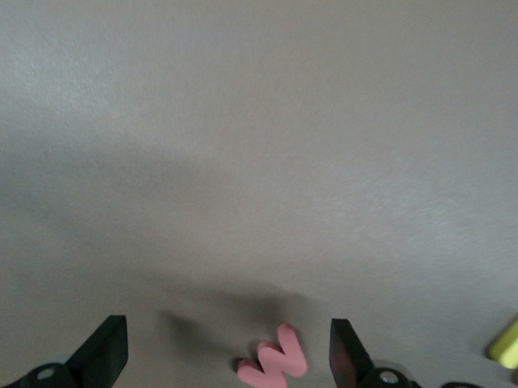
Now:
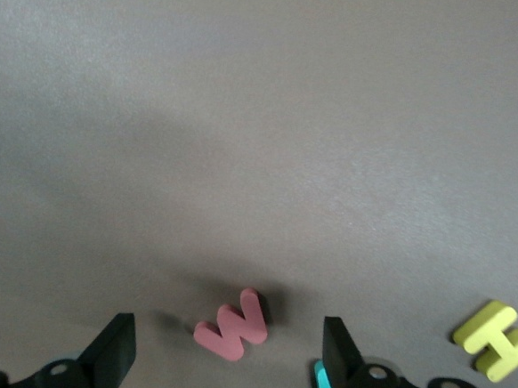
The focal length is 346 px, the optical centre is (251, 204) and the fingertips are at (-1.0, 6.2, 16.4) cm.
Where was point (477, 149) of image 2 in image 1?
[487, 169]
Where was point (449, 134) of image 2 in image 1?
[458, 159]
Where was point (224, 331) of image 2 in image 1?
[266, 367]
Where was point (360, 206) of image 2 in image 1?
[379, 233]
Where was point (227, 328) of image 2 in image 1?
[269, 365]
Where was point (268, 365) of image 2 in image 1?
out of view
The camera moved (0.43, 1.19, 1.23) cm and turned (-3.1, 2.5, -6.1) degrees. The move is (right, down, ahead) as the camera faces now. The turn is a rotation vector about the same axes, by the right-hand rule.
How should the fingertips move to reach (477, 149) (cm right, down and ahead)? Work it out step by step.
Same point in image 1: (487, 169)
Lens distortion: small
With the camera's turn undone = (487, 169) rotated by (3.1, -2.5, 6.1) degrees = (470, 175)
Shift in y = 175 - 149 = 26 px
Pixels from centre = 175 - 204 = -29 px
Depth = (focal length · move down - pixels from centre · move ahead) / shift = (346 · 1.19 - (-29) · 1.23) / 26 = (411.74 - (-35.67)) / 26 = 447.41 / 26 = 17.2 cm
Right of the camera ≈ 11.4 cm
Down from the camera ≈ -2.8 cm
From the fingertips = (right, down, depth) - fingertips = (11.4, -2.8, 17.2) - (-1.0, 6.2, 16.4) = (12.4, -9.0, 0.8) cm
Is that point where the fingertips would close? no
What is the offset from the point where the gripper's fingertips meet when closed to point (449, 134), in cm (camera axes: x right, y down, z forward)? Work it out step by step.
Same point in image 1: (458, 159)
Lens distortion: small
With the camera's turn undone = (458, 159) rotated by (3.1, -2.5, 6.1) degrees = (444, 162)
Shift in y = 162 - 134 = 28 px
Pixels from centre = 162 - 204 = -42 px
Depth = (focal length · move down - pixels from centre · move ahead) / shift = (346 · 1.19 - (-42) · 1.23) / 28 = (411.74 - (-51.66)) / 28 = 463.4 / 28 = 16.6 cm
Right of the camera = (x - centre x) · depth / focal length = (449 - 251) · 16.6 / 346 = 9.5 cm
Down from the camera = (y - centre y) · depth / focal length = (134 - 204) · 16.6 / 346 = -3.4 cm
From the fingertips = (right, down, depth) - fingertips = (9.5, -3.4, 16.6) - (-1.0, 6.2, 16.4) = (10.5, -9.6, 0.2) cm
Is that point where the fingertips would close? no
